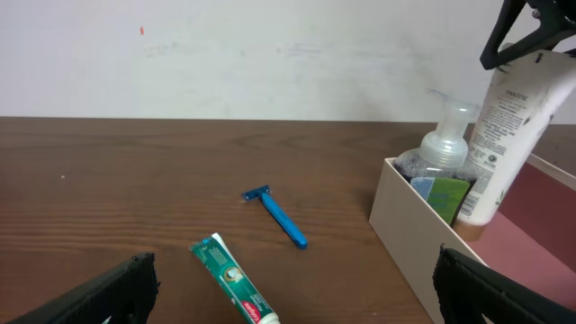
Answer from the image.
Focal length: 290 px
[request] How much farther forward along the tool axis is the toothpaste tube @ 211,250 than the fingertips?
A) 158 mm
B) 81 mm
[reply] A
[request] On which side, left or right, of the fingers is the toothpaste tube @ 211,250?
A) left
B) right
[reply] A
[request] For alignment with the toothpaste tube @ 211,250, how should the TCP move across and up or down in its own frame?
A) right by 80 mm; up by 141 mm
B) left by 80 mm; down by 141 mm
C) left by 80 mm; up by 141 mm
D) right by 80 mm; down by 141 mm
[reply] B
